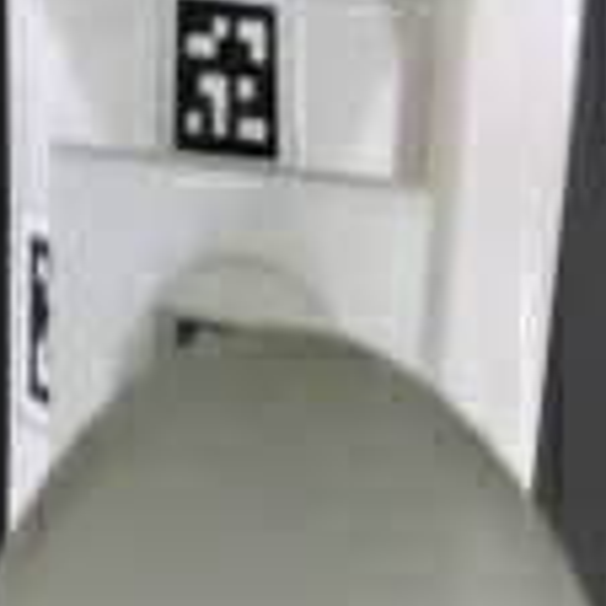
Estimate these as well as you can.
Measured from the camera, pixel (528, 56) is 6.2 inches away.
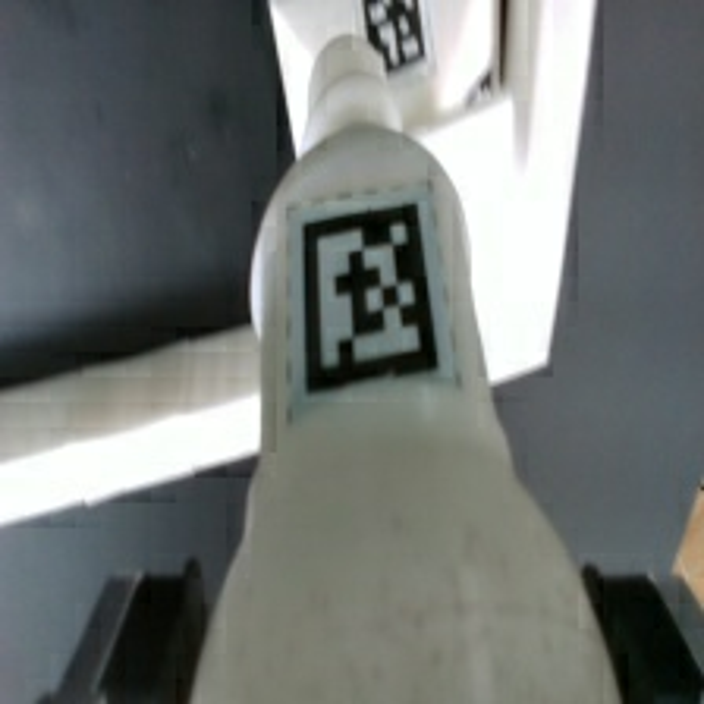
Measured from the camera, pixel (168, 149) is 8.1 inches away.
